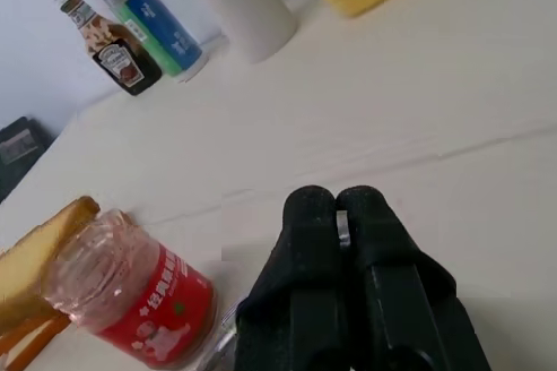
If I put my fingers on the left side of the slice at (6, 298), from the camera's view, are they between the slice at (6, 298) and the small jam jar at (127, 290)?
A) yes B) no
B)
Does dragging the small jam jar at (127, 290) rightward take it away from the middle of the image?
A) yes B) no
B)
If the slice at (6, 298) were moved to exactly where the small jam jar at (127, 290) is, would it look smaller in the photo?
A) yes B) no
B)
